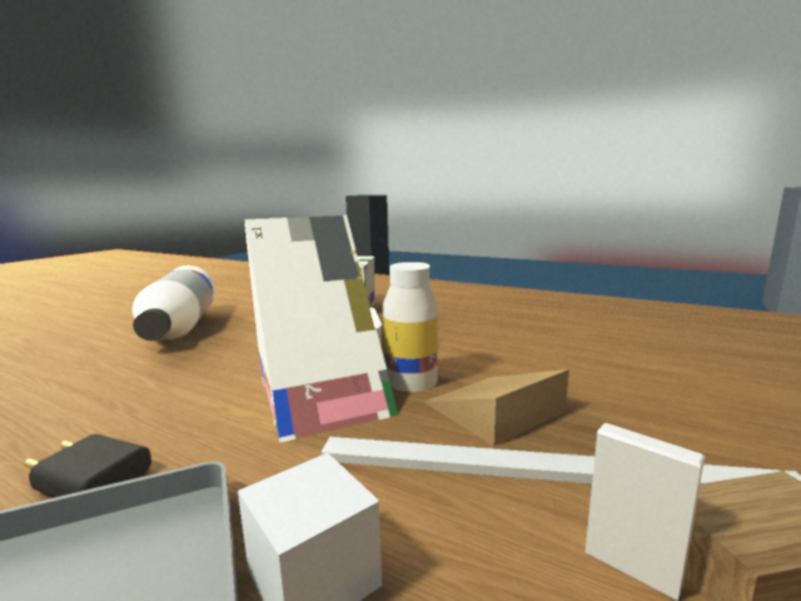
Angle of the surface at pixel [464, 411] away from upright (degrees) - 0°
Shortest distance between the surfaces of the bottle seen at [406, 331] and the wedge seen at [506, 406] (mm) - 14 mm
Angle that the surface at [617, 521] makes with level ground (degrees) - 90°
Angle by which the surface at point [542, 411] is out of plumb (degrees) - 0°
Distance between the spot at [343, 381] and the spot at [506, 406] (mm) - 111 mm
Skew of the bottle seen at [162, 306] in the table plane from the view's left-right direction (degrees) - 78°
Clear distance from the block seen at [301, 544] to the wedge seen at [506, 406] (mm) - 108 mm
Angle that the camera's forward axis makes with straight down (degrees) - 75°
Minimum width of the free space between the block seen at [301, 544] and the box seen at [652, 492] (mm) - 87 mm
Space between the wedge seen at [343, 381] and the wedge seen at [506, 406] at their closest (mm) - 24 mm
